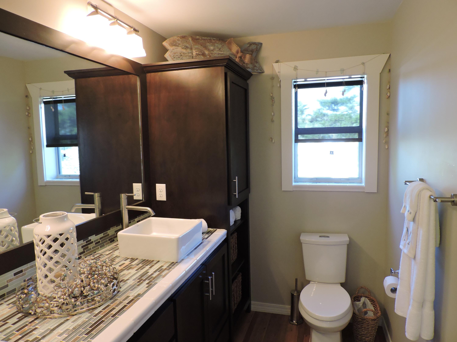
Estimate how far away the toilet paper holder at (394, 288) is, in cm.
197.0
